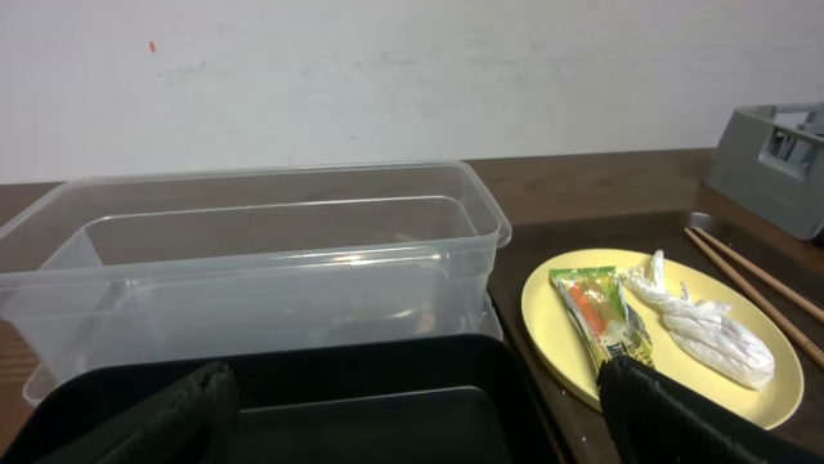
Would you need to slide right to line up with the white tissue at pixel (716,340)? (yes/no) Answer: Yes.
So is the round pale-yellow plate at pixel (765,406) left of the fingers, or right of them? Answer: Right.
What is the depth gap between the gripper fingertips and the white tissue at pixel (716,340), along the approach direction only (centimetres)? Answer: 15.5 centimetres.
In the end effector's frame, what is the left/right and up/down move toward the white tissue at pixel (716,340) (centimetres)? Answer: 21.0 centimetres to the right and 12.2 centimetres down.
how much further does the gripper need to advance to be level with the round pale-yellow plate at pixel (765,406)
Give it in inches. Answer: 4.6 inches.
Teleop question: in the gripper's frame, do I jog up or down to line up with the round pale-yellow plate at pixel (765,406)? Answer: Down.
